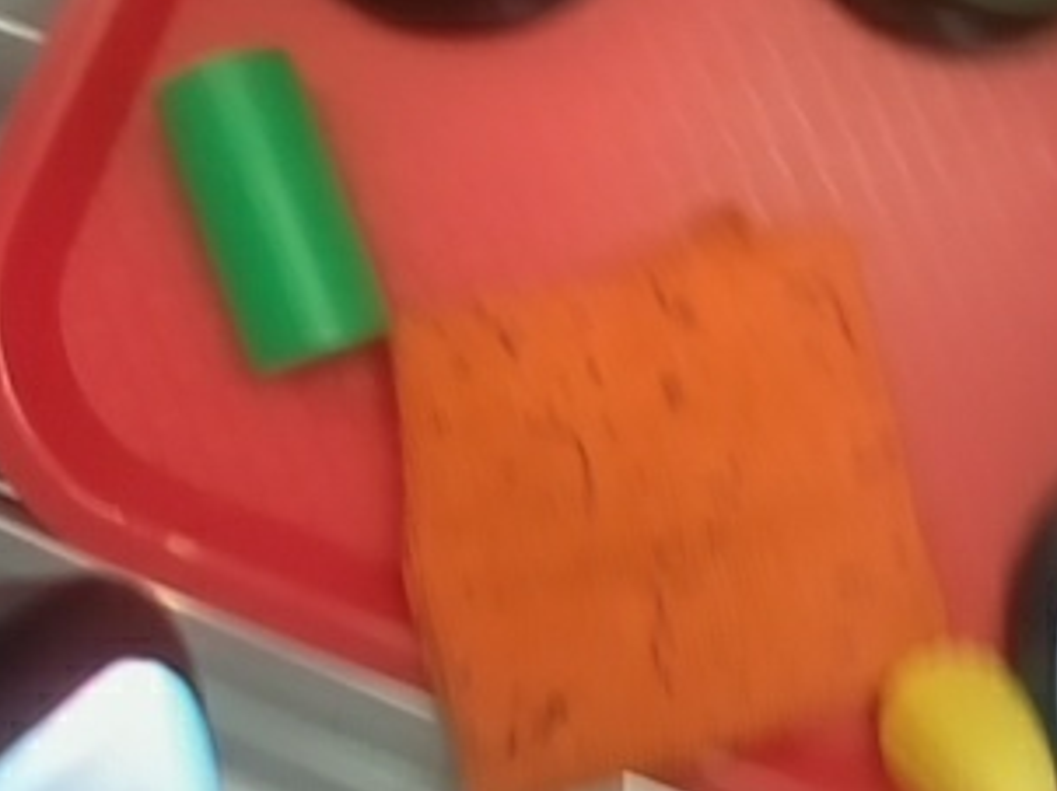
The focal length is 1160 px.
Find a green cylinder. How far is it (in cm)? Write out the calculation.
Position in the image: (264, 190)
Edge pixels: (216, 56), (325, 356)
Size in the image = sqrt((325 - 216)^2 + (356 - 56)^2) = 319 px
True size ≈ 6.1 cm
Depth = focal length * true size / size in the image = 1160 * 6.1 / 319 = 22.2 cm
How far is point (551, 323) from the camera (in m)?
0.227
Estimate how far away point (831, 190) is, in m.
0.256
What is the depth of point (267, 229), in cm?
21.9
